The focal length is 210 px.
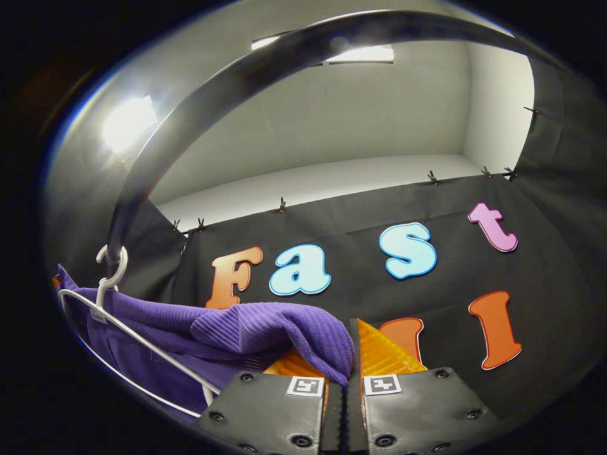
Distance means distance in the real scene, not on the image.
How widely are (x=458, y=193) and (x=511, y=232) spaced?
0.349 m

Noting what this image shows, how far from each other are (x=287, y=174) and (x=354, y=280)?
166.7cm

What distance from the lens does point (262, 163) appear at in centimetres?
206.8

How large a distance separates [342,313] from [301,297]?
16.4 centimetres

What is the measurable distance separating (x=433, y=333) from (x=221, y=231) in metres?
1.160

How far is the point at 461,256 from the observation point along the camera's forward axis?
0.552 meters

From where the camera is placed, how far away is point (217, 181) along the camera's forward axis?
225.0 centimetres

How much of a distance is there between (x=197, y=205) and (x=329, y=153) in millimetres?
1602

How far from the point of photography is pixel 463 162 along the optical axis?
61.04 inches

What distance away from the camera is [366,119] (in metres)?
1.598

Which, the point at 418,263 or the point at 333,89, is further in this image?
the point at 333,89

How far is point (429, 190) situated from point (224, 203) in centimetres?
182.2

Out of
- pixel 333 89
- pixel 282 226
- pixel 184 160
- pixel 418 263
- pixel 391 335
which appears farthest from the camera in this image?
pixel 184 160

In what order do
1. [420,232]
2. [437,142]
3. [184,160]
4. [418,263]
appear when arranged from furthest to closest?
[184,160] → [437,142] → [420,232] → [418,263]

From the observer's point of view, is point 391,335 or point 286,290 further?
point 286,290

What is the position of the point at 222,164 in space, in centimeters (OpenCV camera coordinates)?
(-93.6, -78.5, 204.8)

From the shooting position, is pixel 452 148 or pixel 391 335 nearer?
pixel 391 335

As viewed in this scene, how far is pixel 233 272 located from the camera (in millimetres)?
881

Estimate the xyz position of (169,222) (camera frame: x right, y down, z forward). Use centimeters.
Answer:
(-86.0, -3.9, 107.8)

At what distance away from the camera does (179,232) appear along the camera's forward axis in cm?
115.7

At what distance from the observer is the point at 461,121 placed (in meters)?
1.352

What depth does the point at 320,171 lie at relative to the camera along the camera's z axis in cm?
192.8

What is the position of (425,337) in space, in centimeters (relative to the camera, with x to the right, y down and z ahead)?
(34.3, 37.7, 43.5)
